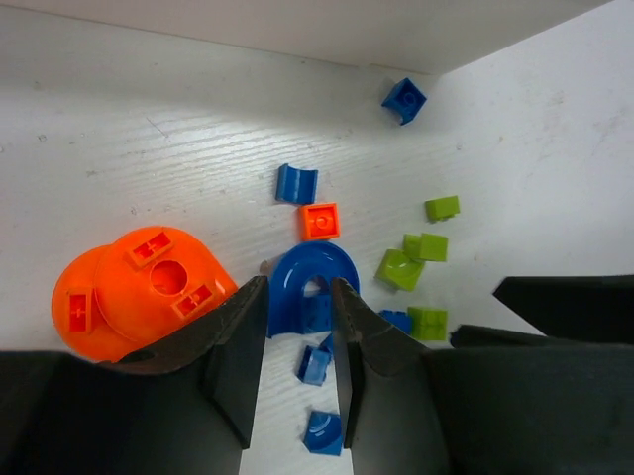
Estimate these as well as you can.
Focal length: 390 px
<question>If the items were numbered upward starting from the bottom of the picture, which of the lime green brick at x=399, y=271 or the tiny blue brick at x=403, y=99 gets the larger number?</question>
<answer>the tiny blue brick</answer>
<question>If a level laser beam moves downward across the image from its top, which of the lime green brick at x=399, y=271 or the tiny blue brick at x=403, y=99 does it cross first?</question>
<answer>the tiny blue brick</answer>
